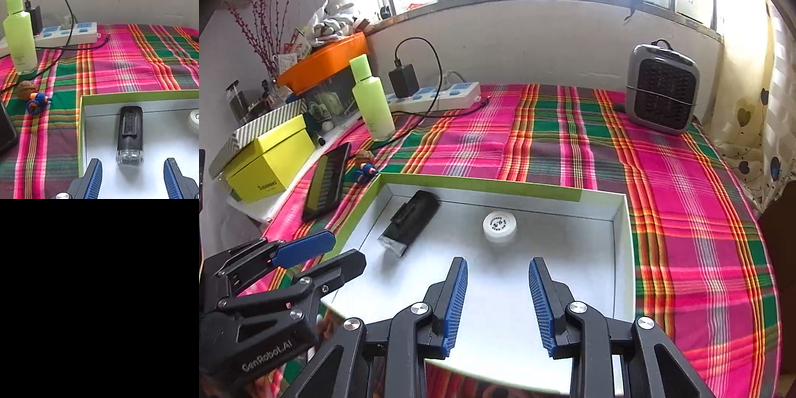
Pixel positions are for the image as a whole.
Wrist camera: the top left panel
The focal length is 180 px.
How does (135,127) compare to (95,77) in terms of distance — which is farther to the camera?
(95,77)

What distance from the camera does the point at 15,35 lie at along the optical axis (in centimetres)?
25.4

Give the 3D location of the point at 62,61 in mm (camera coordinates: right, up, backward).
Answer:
(-70, 71, -322)

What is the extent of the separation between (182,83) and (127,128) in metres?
0.147

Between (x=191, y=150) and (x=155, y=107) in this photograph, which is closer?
(x=191, y=150)

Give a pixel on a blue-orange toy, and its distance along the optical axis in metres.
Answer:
(38, 101), 0.226 metres

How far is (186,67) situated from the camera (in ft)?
0.954

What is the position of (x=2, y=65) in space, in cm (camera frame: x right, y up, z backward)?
(-21.6, 7.9, -34.6)

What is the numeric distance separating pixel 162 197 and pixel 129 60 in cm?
24.2

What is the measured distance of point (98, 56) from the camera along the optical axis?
13.00 inches

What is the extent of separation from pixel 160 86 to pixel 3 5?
53.4 cm

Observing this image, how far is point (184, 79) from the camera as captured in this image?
27.2 centimetres

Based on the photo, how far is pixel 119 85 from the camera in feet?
0.858

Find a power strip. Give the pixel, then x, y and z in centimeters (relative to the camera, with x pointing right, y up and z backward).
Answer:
[66,34], at (-7.5, 14.3, -36.5)

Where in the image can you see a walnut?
[26, 89]

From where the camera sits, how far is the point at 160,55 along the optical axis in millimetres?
332

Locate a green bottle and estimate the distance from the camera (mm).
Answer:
(19, 35), 258 mm

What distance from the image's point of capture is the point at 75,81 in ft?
0.900

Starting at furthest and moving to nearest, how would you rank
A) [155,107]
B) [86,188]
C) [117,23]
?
[117,23] > [155,107] > [86,188]

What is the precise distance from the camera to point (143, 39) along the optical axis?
390 millimetres

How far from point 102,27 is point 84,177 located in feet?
1.406
